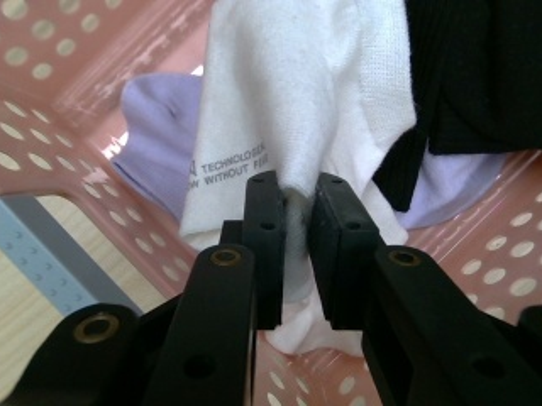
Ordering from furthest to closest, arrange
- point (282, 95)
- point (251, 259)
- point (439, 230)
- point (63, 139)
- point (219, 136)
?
point (439, 230) → point (63, 139) → point (219, 136) → point (282, 95) → point (251, 259)

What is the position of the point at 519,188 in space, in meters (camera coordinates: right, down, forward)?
(0.120, -0.007, 0.177)

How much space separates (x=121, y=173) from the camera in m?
0.163

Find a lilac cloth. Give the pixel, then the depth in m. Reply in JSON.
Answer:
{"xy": [156, 127], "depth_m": 0.169}

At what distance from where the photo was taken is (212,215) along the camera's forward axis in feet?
0.394

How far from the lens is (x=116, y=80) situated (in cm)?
18.0

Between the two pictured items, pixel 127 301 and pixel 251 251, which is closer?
pixel 251 251

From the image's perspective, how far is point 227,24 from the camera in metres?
0.112

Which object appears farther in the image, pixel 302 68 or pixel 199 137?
pixel 199 137

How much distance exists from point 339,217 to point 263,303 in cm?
2.6

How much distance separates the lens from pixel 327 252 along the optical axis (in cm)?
8.6

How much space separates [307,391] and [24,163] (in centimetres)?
14.3

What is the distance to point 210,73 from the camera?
4.68 inches

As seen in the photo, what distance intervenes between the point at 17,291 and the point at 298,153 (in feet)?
0.570

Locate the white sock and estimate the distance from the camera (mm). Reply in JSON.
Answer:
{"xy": [292, 110], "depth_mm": 98}

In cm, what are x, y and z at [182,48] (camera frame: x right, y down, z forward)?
(-4.4, -7.7, 18.1)

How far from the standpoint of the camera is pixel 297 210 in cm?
10.0

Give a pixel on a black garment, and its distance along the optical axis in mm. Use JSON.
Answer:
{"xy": [520, 68], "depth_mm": 152}

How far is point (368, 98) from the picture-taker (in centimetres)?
11.3

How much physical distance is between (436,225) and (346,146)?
9.2 centimetres
